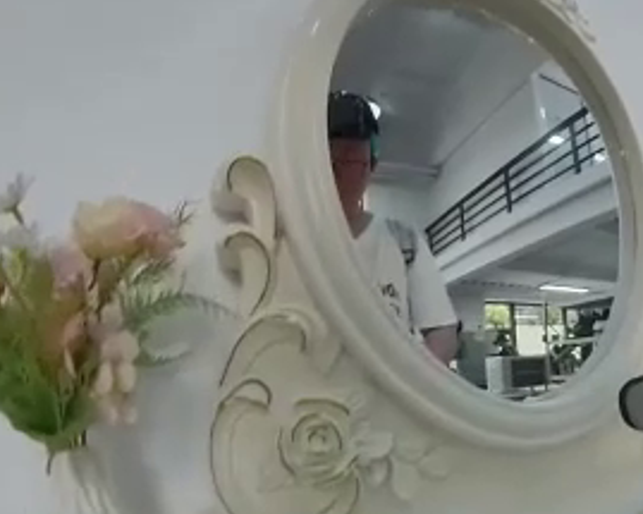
distance camera the spot at (201,309)
(Unit: cm) A rough figure will do. Answer: About 30 cm
Distance from the spot at (438,376) to the spot at (443,510), in cm? A rough figure will do. Answer: About 13 cm
In this picture, how far from the camera is the spot at (170,276), in cm? A rough figure will do. Answer: About 30 cm
Under 40 cm from the camera, the spot at (331,280)? Answer: Yes
In this picture, how far from the camera is the spot at (443,510), in cm? A rough figure will do. Answer: About 26 cm
Determine the distance from the spot at (491,426) to the spot at (331,280). (Unit: cm) A rough figure will do. Answer: About 20 cm
Say the depth of the spot at (438,376). (Unit: cm) A rough figure will do. Answer: About 29 cm
Report the point-to-point distance between the spot at (180,302) and the spot at (201,309). (Unit: cm) A rough figure will do. Answer: About 2 cm
